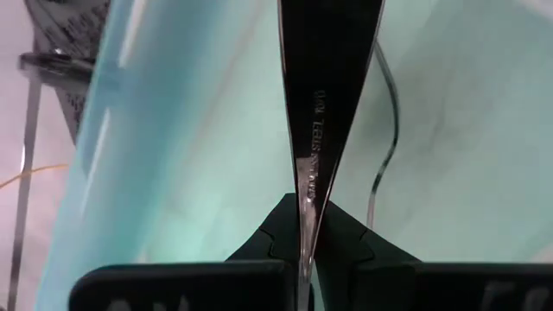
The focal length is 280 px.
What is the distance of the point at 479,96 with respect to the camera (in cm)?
11.4

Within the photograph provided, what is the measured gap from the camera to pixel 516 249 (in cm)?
12.3

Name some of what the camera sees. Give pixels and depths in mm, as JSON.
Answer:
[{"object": "teal tray", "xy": [173, 130], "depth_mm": 157}, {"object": "dark grey fork", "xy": [324, 86], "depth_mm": 65}, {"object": "shaft", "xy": [303, 203], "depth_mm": 74}]

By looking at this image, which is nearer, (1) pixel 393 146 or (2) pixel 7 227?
(1) pixel 393 146

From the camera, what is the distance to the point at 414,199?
0.131 m

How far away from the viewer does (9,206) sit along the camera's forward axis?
0.803 feet

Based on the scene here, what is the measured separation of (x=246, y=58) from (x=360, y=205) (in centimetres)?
9.2

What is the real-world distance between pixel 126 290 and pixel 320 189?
48mm

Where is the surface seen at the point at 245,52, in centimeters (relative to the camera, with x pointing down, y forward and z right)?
(-5.2, 13.6, -1.6)

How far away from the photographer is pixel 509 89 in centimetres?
11.0

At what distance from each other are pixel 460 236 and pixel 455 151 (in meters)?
0.041

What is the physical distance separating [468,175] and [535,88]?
4.1 cm

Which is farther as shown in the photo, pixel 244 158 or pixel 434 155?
pixel 244 158

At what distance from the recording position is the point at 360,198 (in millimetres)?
138

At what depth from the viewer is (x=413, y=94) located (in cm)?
12.2

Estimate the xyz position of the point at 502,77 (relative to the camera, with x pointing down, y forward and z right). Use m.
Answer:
(-0.032, 0.110, 0.089)

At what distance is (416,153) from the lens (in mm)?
127
